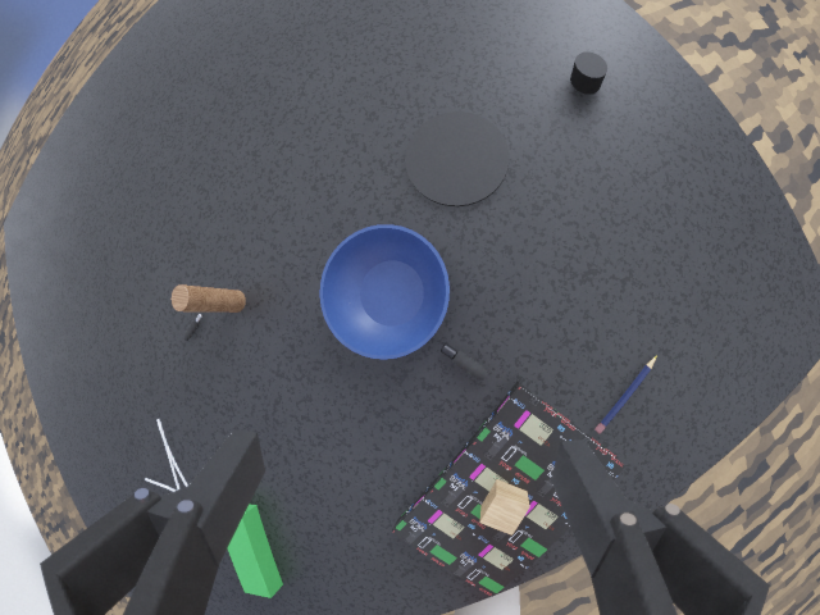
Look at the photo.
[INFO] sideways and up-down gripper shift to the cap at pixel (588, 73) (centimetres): right 16.4 / up 21.3
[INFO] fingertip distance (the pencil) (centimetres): 26.5
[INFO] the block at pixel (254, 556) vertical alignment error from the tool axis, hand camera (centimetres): down 28.6
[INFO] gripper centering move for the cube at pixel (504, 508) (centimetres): right 7.5 / down 14.9
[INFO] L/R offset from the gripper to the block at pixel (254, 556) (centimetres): left 17.9
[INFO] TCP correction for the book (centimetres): right 5.2 / down 14.6
